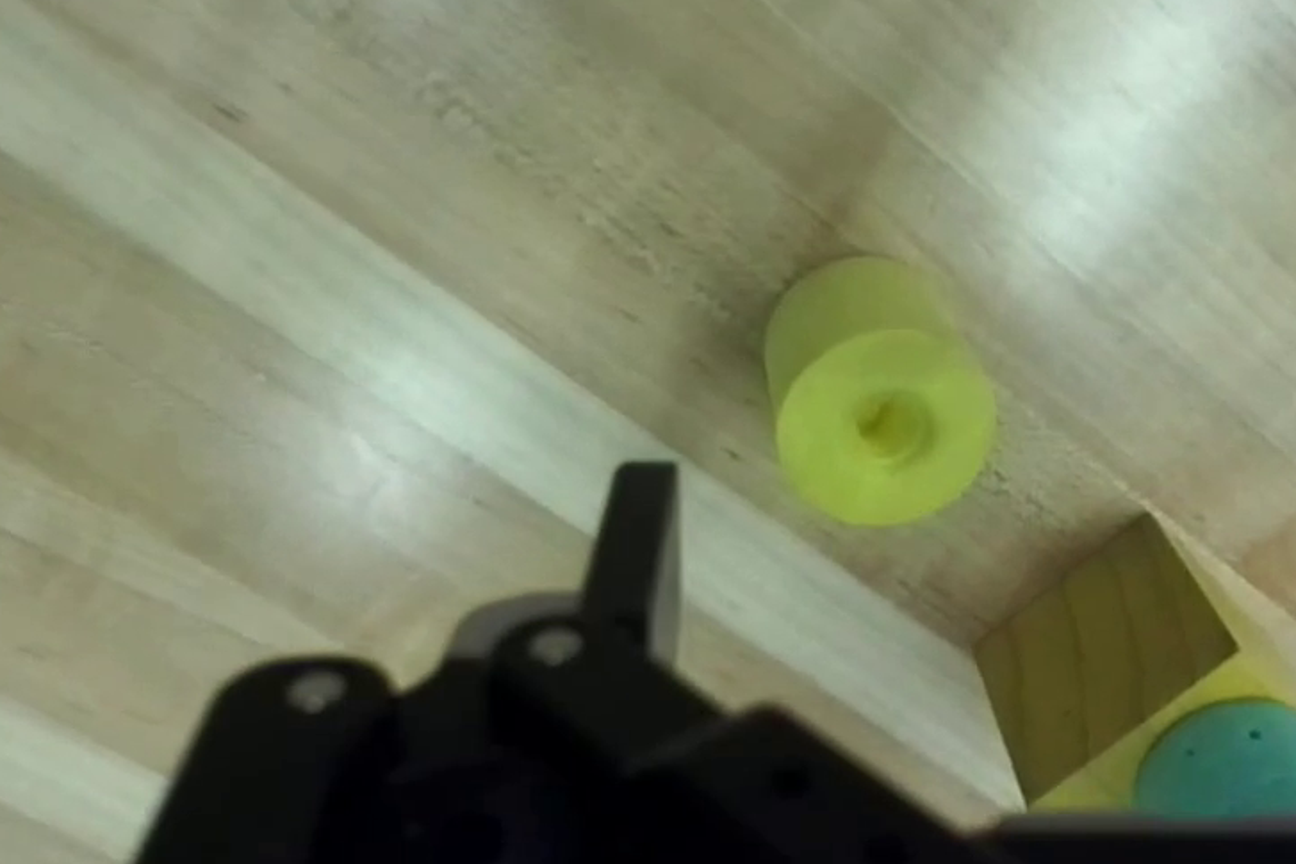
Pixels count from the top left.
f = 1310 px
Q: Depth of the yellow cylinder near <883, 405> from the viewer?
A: approximately 22.7 centimeters
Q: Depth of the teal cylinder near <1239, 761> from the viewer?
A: approximately 22.3 centimeters
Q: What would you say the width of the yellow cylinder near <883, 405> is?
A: approximately 3.6 centimeters
